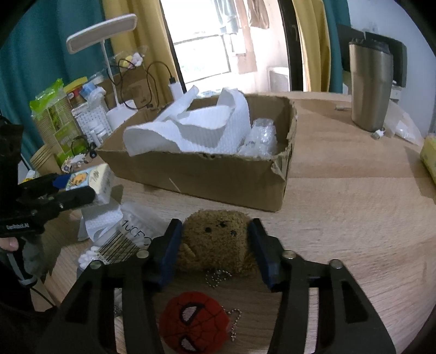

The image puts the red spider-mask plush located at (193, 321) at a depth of 7 centimeters.
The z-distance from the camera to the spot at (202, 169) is 13 centimeters.
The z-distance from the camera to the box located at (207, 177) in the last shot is 14 centimeters.
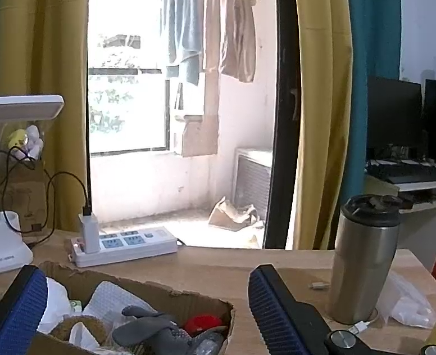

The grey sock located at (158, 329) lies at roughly 32 centimeters from the camera.
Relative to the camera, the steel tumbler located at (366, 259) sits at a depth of 40 centimeters.
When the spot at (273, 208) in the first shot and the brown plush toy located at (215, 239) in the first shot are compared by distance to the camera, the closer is the brown plush toy located at (215, 239) in the first shot.
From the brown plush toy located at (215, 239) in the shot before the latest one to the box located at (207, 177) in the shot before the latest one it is 6 centimeters.
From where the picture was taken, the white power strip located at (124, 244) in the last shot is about 59 centimeters away.
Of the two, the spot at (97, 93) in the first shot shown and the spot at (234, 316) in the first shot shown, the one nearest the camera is the spot at (234, 316) in the first shot shown.
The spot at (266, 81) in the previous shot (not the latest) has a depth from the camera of 218 centimeters.
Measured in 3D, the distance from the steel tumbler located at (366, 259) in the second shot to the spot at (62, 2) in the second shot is 74 centimeters.
